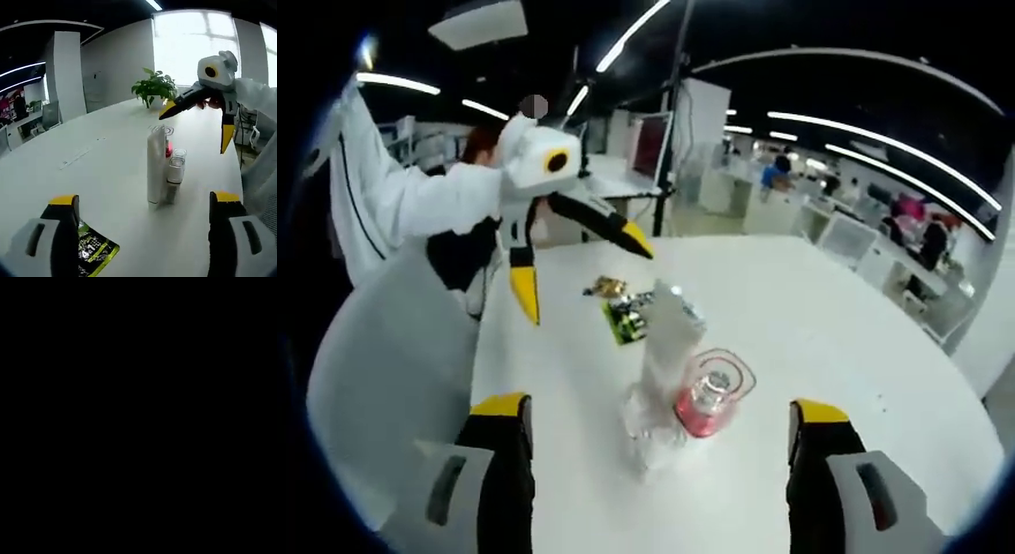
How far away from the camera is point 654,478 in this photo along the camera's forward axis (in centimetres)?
19.9

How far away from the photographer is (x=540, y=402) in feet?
0.831

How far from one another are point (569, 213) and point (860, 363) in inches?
22.43

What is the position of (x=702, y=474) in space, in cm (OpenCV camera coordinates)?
(4.5, 20.2, 20.5)

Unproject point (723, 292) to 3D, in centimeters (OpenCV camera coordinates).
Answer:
(13.5, 0.9, 51.5)

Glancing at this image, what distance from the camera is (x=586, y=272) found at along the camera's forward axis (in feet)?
1.700

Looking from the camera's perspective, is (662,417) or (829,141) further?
(829,141)

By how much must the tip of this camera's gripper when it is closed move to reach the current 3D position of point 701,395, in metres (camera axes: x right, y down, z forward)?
(0.013, 0.009, 0.009)

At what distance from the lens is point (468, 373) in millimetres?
272

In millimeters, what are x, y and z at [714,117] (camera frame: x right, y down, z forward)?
(969, -3081, 3580)

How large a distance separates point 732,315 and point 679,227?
8.531 feet

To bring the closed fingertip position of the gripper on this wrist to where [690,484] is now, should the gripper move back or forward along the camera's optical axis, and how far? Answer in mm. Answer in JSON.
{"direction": "forward", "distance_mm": 68}

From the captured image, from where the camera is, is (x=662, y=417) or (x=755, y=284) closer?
(x=662, y=417)

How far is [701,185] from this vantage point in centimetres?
349.4

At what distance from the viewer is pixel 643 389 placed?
169mm

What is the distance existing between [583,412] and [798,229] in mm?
2611

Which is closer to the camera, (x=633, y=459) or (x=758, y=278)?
(x=633, y=459)

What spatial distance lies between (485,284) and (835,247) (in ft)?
6.551

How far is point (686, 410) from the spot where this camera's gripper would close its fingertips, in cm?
3.3

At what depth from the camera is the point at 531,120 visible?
0.177 meters

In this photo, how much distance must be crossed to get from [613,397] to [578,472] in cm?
10.9

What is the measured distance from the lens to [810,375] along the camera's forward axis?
0.335m

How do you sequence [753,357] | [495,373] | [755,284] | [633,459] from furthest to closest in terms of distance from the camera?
1. [755,284]
2. [753,357]
3. [495,373]
4. [633,459]

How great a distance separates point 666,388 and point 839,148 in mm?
4872

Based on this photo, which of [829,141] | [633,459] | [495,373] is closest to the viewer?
[633,459]

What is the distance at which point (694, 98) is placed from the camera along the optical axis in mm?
3289

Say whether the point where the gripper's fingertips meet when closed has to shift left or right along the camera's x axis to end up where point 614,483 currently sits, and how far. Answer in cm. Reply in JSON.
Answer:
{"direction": "left", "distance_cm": 5.9}
